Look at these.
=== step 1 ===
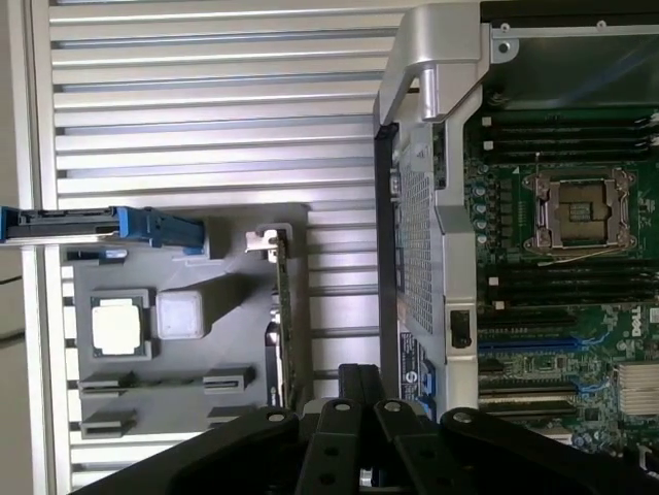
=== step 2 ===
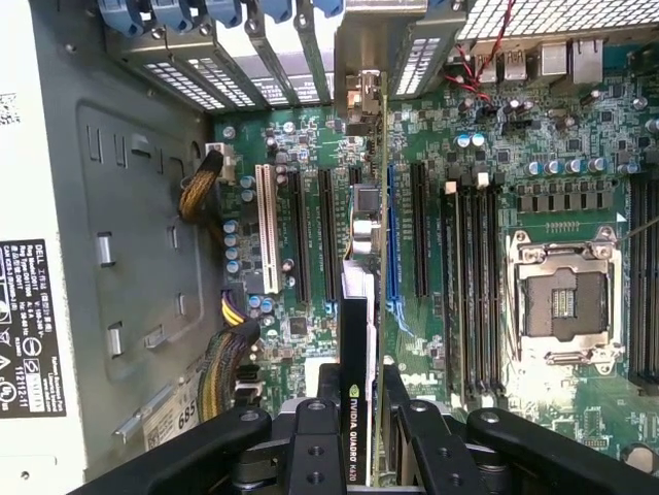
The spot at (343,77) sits seventeen centimetres from the camera.
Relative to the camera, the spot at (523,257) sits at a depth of twenty-seven centimetres.
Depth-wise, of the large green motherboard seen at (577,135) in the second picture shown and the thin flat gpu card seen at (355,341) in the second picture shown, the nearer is the thin flat gpu card.
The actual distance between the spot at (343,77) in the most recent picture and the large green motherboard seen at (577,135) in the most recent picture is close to eighteen centimetres.
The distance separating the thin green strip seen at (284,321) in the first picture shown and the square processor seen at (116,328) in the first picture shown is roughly sixteen centimetres.
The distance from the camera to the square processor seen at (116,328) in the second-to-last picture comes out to thirty-six centimetres.
